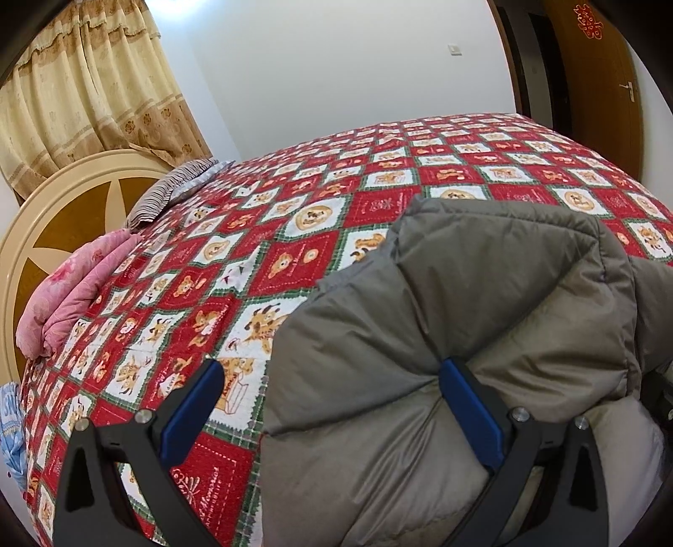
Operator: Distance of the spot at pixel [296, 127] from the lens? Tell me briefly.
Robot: Estimated at 73.3 inches.
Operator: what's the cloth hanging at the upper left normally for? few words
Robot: covering a window
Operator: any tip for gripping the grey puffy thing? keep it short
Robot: pinch a fold of fabric gently
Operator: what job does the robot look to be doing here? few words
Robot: handling a puffy jacket by the bed
